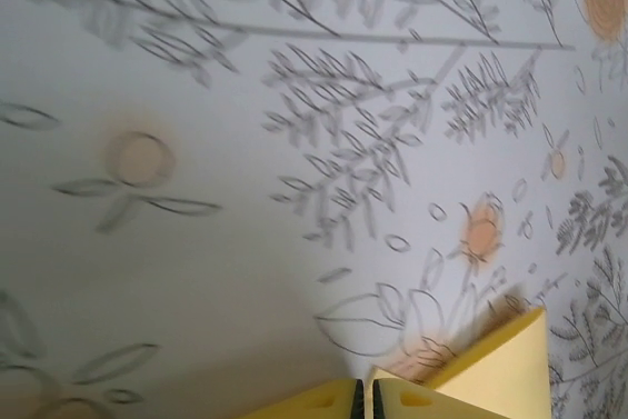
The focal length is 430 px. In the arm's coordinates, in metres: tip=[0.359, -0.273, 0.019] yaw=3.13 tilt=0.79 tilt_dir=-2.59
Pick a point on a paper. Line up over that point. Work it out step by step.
Paper: at (499, 367)
Where the gripper would land: (354, 390)
Gap right in the image ≈ 0.049 m
Gap up in the image ≈ -0.005 m, ignoring height (the point only appears above the landing spot because of the viewpoint)
Image right, in the arm's axes = (cos(yaw), sin(yaw)) = (cos(3.13), sin(3.13)) = (-1.000, 0.012)
Image up, in the arm's axes = (-sin(yaw), cos(yaw)) = (-0.012, -1.000)
Move = gap right · image right + gap up · image up = 0.049 · (-1.000, 0.012) + (-0.005) · (-0.012, -1.000) = (-0.049, 0.006) m
Goal = tip + move = (0.359, -0.273) + (-0.049, 0.006) = (0.310, -0.267) m
Distance to move = √((-0.049)² + 0.006²) = 0.049 m
Lined up before moving (within 0.02 m)? 0.049 ≥ 0.02, so no
